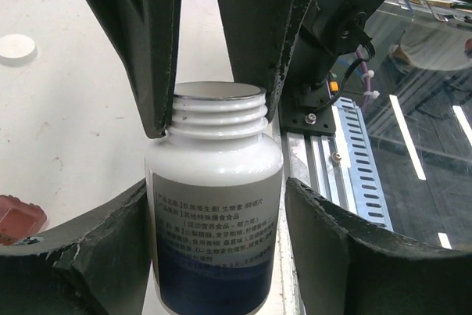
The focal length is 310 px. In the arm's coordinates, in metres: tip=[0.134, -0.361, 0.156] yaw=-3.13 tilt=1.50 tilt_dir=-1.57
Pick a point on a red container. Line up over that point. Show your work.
Red container: pixel (12, 219)
Going straight down, the gripper lands at: (222, 185)
Error right in the image ~ -0.141 m
Error up in the image ~ 0.016 m (measured parallel to the ground, though from here the point appears below the landing spot)
Image right, in the arm's axes = (cos(yaw), sin(yaw)) = (cos(-3.13), sin(-3.13)) = (-1.000, -0.012)
Image up, in the arm's axes = (-sin(yaw), cos(yaw)) = (0.012, -1.000)
Move = error right * image right + error up * image up = -0.141 * (-1.000, -0.012) + 0.016 * (0.012, -1.000) = (0.141, -0.014) m
Goal = tip + move = (0.134, -0.361) + (0.141, -0.014) = (0.275, -0.375) m
Distance to move = sqrt(0.141**2 + (-0.014)**2) = 0.142 m
Lined up to begin with (within 0.02 m)? 0.142 >= 0.02, so no
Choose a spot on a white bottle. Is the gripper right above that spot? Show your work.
White bottle: pixel (214, 173)
Going straight down, the gripper lands at: (222, 185)
Error right in the image ~ -0.011 m
Error up in the image ~ -0.025 m (measured parallel to the ground, though from here the point appears above the landing spot)
Image right, in the arm's axes = (cos(yaw), sin(yaw)) = (cos(-3.13), sin(-3.13)) = (-1.000, -0.012)
Image up, in the arm's axes = (-sin(yaw), cos(yaw)) = (0.012, -1.000)
Move = error right * image right + error up * image up = -0.011 * (-1.000, -0.012) + (-0.025) * (0.012, -1.000) = (0.011, 0.025) m
Goal = tip + move = (0.134, -0.361) + (0.011, 0.025) = (0.145, -0.336) m
Distance to move = sqrt(0.011**2 + 0.025**2) = 0.027 m
Lined up (within 0.02 m)? 0.027 >= 0.02, so no
